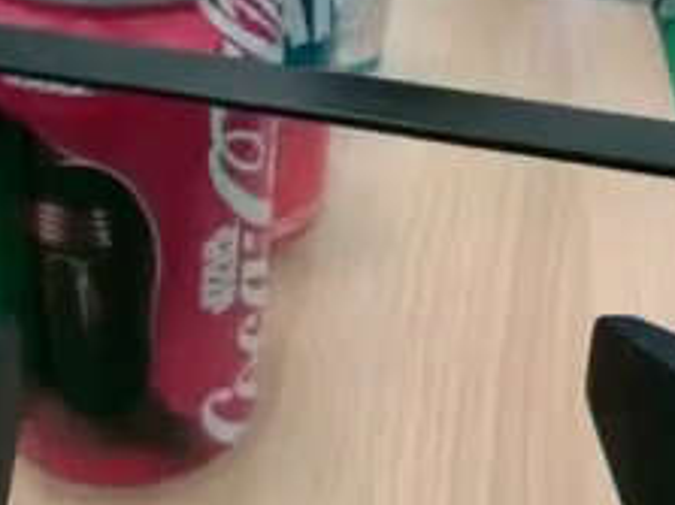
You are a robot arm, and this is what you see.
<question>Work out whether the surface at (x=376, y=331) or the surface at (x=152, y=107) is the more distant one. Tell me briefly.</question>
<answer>It's the surface at (x=376, y=331).</answer>
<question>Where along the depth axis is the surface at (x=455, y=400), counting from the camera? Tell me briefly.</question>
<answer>I'd say 26.2 centimeters.</answer>
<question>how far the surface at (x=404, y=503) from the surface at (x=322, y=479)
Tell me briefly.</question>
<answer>That's roughly 1.9 centimeters.</answer>
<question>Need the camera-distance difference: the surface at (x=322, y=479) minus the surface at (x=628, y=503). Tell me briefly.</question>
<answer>It's 13.0 centimeters deeper.</answer>
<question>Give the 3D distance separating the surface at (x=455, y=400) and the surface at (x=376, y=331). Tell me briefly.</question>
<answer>Around 3.1 centimeters.</answer>
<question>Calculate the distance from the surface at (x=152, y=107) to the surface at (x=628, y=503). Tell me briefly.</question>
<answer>My estimate is 10.1 centimeters.</answer>
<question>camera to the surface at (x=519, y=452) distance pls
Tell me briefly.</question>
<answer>25.1 centimeters from the camera.</answer>
